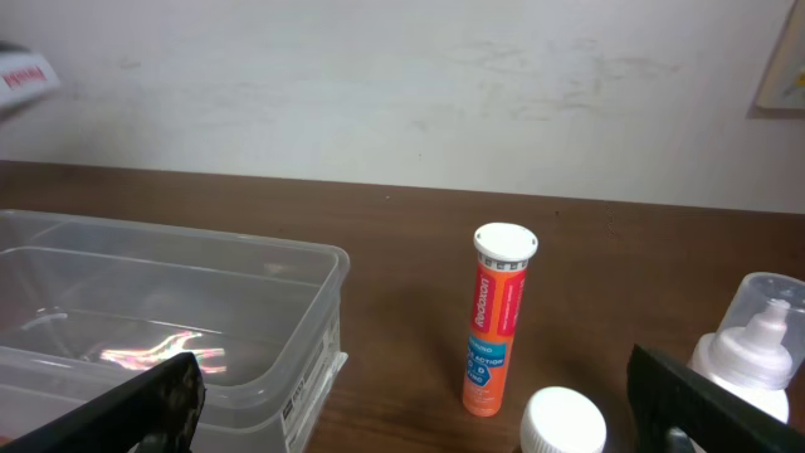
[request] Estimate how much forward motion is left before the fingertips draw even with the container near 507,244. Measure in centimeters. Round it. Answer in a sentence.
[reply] The along-axis distance from the fingertips to the container near 507,244 works out to 12 centimeters.
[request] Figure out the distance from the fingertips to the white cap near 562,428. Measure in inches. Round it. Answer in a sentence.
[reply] The separation between the fingertips and the white cap near 562,428 measures 4 inches.
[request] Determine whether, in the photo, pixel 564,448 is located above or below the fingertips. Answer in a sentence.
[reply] In the photo, pixel 564,448 is below the fingertips.
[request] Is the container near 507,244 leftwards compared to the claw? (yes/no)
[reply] No.
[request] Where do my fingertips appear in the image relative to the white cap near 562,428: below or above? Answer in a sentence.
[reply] The fingertips appear above the white cap near 562,428 in the image.
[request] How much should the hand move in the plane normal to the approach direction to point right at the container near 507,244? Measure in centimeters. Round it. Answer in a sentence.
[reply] In gripper coordinates, pointing the fingers straight at the container near 507,244 calls for a shift of 6 centimeters to the right and 3 centimeters down.
